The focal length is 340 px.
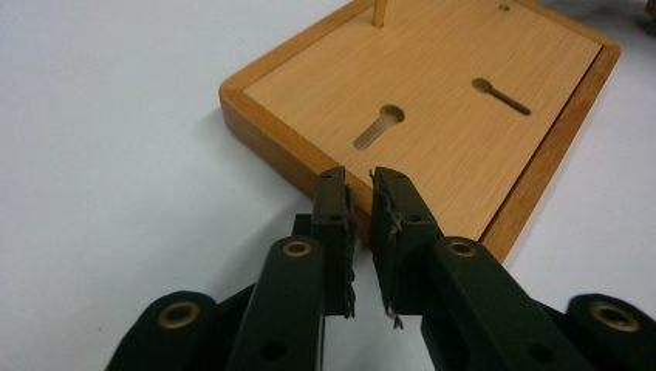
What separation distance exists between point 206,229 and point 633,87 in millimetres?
238

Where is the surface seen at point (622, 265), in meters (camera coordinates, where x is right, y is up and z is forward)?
(0.117, -0.031, 0.132)

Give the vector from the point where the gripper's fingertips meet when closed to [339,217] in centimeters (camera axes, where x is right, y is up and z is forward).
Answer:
(-0.7, 0.0, -3.8)

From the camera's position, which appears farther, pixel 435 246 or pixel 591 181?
pixel 591 181

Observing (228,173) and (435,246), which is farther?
(228,173)

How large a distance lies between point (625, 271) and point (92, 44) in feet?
0.86

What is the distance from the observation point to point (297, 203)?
0.13 metres

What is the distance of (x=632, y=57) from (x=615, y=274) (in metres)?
0.15

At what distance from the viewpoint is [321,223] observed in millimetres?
73

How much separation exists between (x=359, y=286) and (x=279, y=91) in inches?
3.19

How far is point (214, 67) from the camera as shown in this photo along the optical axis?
168 millimetres

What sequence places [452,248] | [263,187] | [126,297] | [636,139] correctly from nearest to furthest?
[452,248] → [126,297] → [263,187] → [636,139]

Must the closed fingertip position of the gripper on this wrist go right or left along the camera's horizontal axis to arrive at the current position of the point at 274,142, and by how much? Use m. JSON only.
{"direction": "left", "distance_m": 0.029}

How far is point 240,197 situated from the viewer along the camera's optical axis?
0.13m

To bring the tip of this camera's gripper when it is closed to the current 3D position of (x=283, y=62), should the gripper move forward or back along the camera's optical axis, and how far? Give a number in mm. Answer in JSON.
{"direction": "forward", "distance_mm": 30}

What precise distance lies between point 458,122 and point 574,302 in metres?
0.09

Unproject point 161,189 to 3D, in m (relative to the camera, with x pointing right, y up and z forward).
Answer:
(-0.066, -0.001, 0.132)

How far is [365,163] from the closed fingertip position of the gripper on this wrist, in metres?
0.02

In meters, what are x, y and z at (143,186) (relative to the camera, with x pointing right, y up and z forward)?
(-0.073, 0.000, 0.132)

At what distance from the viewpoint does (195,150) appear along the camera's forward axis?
143mm

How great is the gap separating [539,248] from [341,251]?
0.331 feet

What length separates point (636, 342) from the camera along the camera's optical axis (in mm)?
52

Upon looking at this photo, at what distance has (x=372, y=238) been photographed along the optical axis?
94 mm

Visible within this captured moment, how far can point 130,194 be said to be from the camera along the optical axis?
130mm

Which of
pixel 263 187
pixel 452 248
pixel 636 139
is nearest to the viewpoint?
pixel 452 248

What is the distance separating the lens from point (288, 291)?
58 mm
